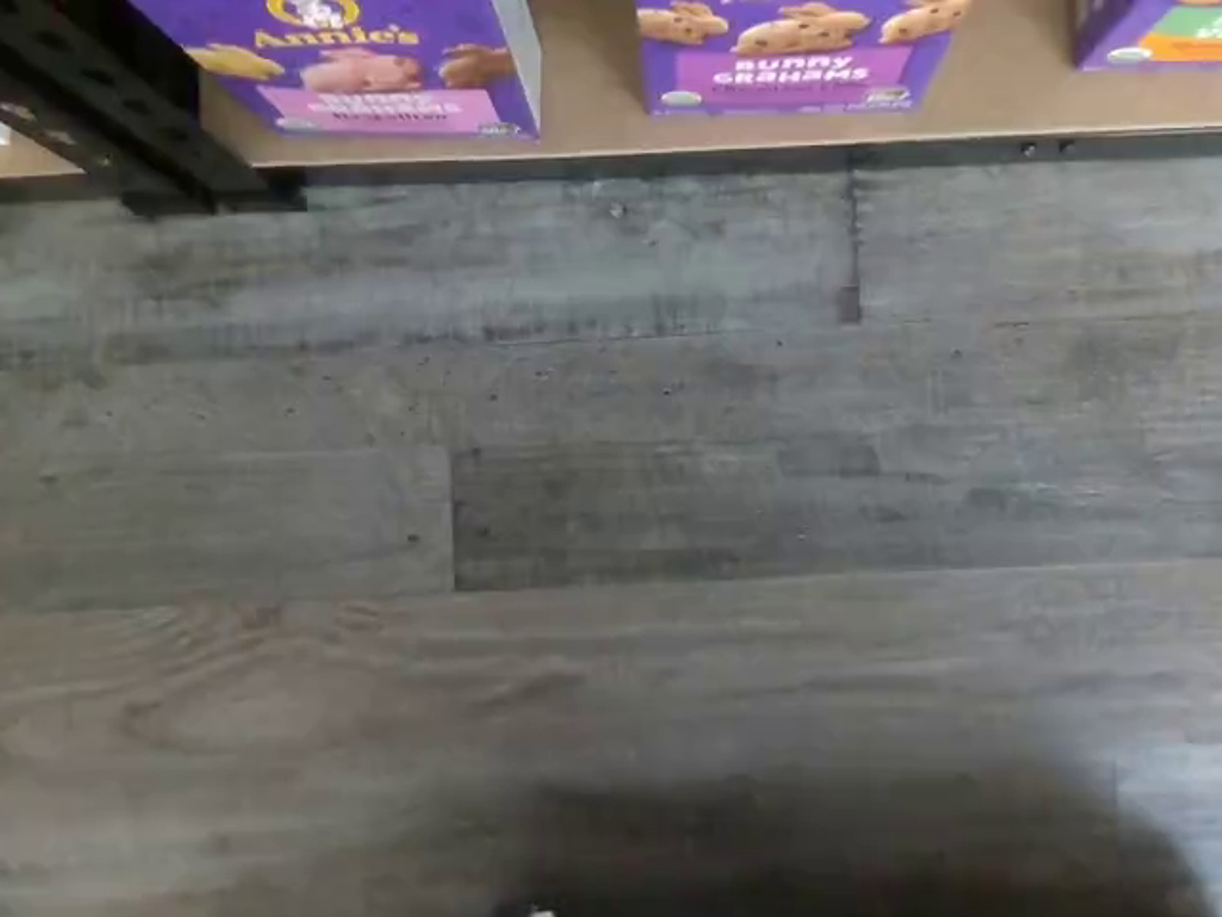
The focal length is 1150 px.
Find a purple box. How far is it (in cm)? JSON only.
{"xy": [718, 56], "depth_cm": 52.2}
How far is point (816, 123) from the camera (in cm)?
59.8
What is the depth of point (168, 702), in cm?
67.2
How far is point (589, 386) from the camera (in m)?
0.668
